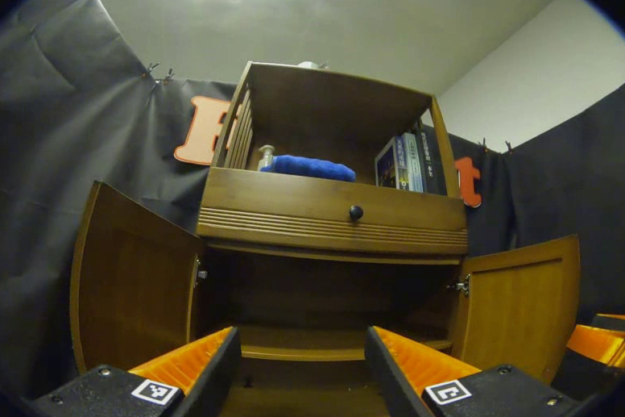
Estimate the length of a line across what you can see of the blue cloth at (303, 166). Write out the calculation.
Actual span ≈ 16.8 cm
Edges: (272, 162), (355, 173)
Apparent span = √((355 − 272)² + (173 − 162)²) = 84 px
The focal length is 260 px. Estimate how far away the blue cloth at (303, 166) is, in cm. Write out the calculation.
Depth = focal length × actual span / apparent span = 260 × 16.8 / 84 = 52.0 cm
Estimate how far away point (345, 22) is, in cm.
160.3
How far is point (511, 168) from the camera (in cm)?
94.7
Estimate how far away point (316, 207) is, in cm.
44.7
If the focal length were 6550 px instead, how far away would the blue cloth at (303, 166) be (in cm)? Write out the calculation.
Depth = focal length × actual span / apparent span = 6550 × 16.8 / 84 = 1310.0 cm
